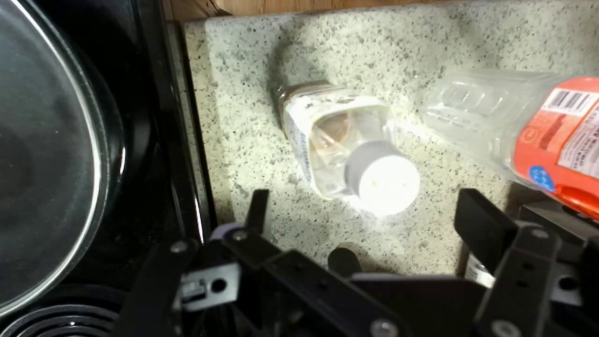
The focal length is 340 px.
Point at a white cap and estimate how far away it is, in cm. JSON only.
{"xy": [381, 176], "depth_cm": 15.5}
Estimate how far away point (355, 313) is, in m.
0.073
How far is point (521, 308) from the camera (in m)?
0.075
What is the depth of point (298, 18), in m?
0.328
